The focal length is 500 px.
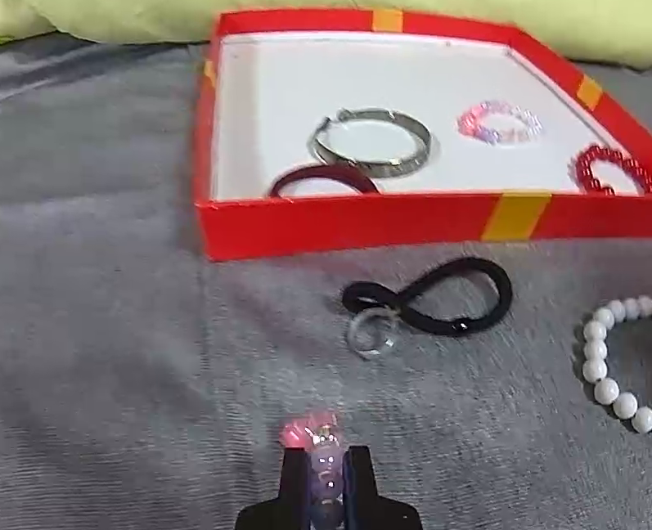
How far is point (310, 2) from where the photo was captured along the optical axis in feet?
1.261

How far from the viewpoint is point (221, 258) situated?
0.678 feet

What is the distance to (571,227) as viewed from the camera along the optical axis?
22.1 centimetres

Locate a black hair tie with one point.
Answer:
[429,295]

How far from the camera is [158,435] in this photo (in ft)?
0.488

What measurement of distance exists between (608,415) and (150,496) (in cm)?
16.0

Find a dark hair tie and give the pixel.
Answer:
[322, 180]

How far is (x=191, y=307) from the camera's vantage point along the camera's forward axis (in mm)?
190

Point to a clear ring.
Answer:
(370, 333)

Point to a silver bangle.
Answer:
(373, 145)

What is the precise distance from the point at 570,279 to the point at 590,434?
3.07 inches

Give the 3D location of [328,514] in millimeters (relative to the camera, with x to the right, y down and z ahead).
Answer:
(1, 61, 112)

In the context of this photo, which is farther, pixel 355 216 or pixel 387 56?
pixel 387 56

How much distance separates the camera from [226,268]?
8.05 inches

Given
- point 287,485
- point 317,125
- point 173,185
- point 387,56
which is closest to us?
point 287,485

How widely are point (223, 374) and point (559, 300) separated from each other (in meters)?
0.139

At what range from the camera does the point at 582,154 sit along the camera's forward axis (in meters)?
0.273

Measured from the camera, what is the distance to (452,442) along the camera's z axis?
0.151 m

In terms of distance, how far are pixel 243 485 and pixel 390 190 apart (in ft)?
0.509

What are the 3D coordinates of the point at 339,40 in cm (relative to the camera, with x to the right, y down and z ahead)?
(1.1, -19.0, 39.4)

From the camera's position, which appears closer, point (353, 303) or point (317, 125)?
point (353, 303)

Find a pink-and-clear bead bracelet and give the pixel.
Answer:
[497, 123]

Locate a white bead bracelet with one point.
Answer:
(641, 364)
